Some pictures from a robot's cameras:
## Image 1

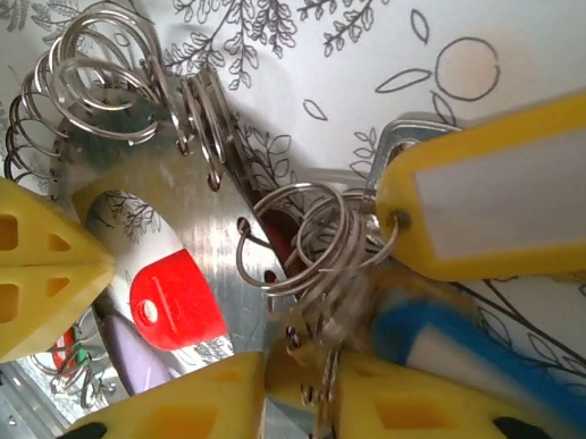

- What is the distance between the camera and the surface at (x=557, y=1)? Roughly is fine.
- Approximately 5 centimeters.
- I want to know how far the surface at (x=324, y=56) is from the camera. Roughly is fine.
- About 8 centimeters.
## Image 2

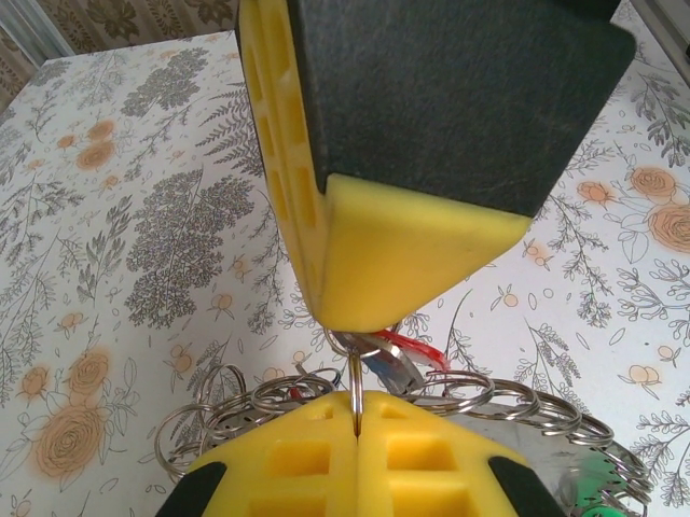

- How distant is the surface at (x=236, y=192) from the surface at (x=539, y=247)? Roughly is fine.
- 24 centimeters
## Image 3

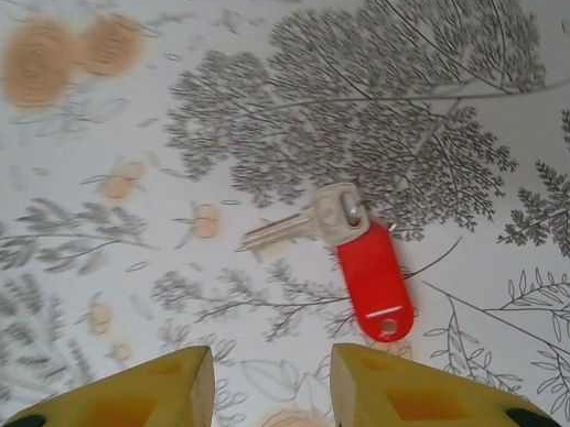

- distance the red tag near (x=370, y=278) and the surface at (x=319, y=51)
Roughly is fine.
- Somewhere around 10 centimeters.
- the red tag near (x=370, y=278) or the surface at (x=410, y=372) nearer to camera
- The surface at (x=410, y=372), by the look of it.
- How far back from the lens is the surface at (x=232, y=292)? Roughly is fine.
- 19 centimeters, roughly.
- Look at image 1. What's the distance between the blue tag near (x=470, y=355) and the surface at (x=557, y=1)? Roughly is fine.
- They're about 5 centimeters apart.
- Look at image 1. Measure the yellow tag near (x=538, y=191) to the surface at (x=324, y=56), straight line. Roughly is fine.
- About 4 centimeters.
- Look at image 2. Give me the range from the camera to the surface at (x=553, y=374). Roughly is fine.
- It's about 23 centimeters away.
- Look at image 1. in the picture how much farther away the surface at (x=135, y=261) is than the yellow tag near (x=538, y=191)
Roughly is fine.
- Depth difference is 9 centimeters.
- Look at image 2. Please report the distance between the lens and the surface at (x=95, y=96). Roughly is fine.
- Depth: 49 centimeters.
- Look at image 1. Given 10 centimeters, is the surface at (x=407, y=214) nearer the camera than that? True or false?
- true
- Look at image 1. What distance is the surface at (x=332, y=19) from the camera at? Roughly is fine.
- 7 centimeters.
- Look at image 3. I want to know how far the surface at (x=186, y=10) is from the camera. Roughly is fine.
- Estimated at 19 centimeters.
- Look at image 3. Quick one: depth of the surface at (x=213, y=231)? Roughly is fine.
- Its depth is about 19 centimeters.
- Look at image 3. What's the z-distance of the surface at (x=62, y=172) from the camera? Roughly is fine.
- It's about 20 centimeters away.
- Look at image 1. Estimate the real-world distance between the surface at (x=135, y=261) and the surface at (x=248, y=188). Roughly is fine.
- Approximately 7 centimeters.
